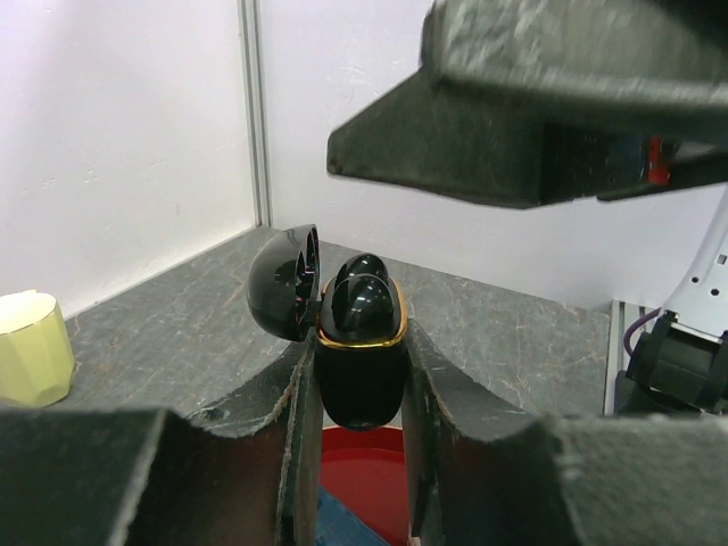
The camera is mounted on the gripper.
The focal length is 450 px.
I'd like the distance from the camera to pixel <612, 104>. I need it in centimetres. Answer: Approx. 6.9 cm.
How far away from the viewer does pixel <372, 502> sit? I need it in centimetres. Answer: Approx. 40.3 cm.
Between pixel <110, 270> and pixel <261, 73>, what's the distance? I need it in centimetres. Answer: Approx. 46.8 cm.
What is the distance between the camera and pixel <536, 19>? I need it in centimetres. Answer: Approx. 6.6 cm.
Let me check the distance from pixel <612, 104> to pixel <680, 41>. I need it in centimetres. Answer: Approx. 2.0 cm.
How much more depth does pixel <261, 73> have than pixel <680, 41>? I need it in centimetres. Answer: Approx. 80.1 cm.
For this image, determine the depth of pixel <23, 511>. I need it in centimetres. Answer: Approx. 3.0 cm.
